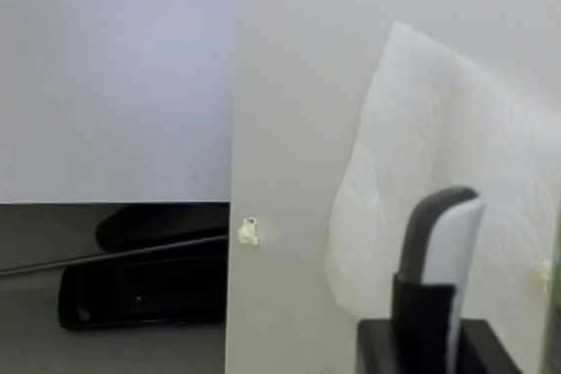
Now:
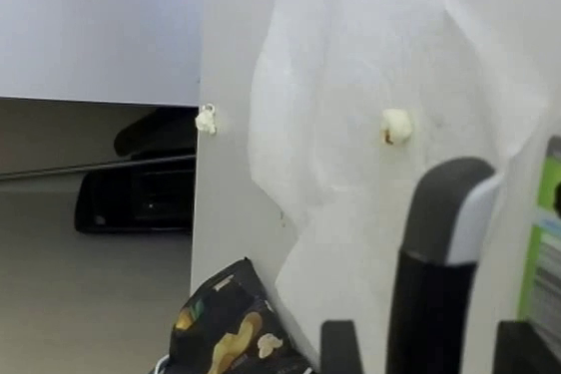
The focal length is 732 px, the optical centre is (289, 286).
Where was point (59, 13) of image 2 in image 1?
[54, 120]
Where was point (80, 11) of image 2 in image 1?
[75, 117]
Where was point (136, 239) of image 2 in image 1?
[123, 333]
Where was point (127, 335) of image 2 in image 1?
out of view
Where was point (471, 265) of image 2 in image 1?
moved
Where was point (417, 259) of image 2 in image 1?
moved
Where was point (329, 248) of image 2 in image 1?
out of view
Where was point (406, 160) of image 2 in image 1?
out of view
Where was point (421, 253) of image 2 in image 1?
moved
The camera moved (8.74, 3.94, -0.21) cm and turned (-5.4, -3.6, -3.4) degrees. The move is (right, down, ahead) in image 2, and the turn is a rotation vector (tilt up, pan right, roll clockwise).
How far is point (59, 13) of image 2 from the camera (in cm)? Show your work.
Same point in image 1: (54, 120)
Lens distortion: small
Without the rotation = (54, 120) rotated by (5.4, 3.6, 3.4) degrees = (111, 37)
Shift in x = 111 - 59 = 52 px
Pixels from centre = 111 - 289 = -178 px
Depth = (focal length * move right - pixels from centre * move ahead) / shift = (732 * 8.74 - (-178) * (-0.21)) / 52 = (6397.68 - 37.38) / 52 = 6360.3 / 52 = 122.3 cm
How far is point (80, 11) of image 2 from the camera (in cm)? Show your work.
Same point in image 1: (75, 117)
Lens distortion: small
Without the rotation = (75, 117) rotated by (5.4, 3.6, 3.4) degrees = (131, 35)
Shift in x = 131 - 80 = 51 px
Pixels from centre = 131 - 289 = -158 px
Depth = (focal length * move right - pixels from centre * move ahead) / shift = (732 * 8.74 - (-158) * (-0.21)) / 51 = (6397.68 - 33.18) / 51 = 6364.5 / 51 = 124.8 cm
